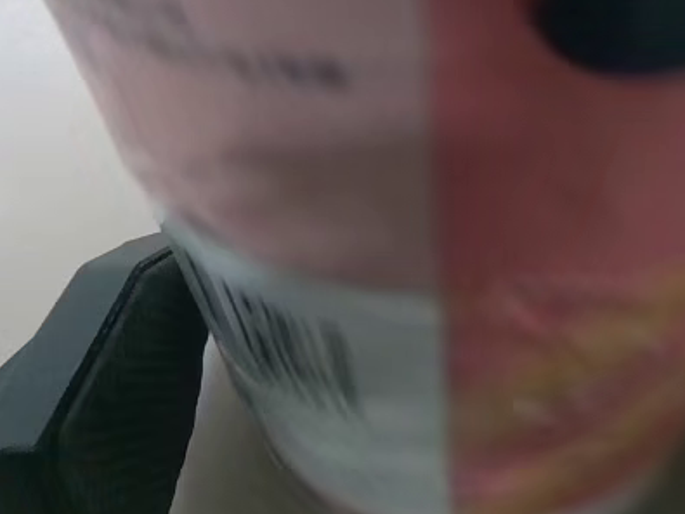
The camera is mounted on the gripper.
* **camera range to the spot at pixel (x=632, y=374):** 6 centimeters
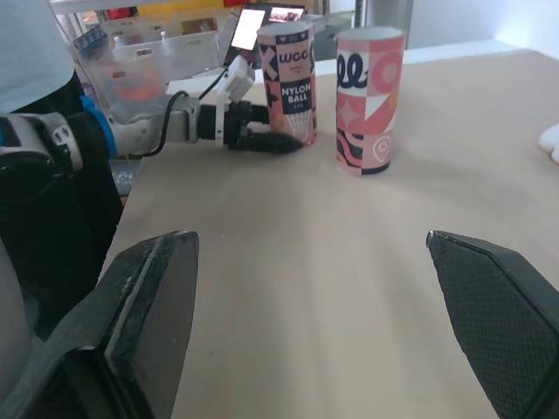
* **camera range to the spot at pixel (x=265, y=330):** 25 centimeters
